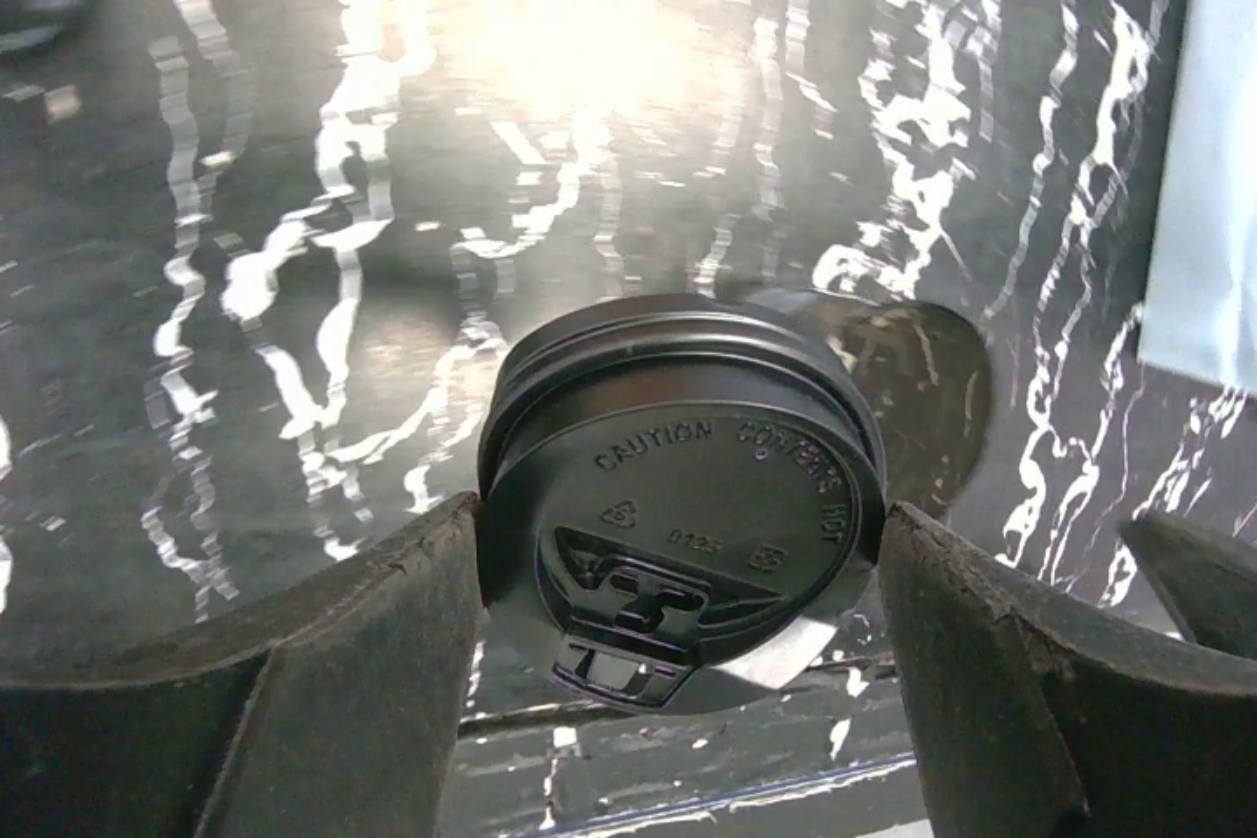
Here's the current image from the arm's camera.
How wide does the black lid measure in cm?
6.9 centimetres.
Could you estimate how far the black lid is from the camera in cm?
12.4 centimetres.
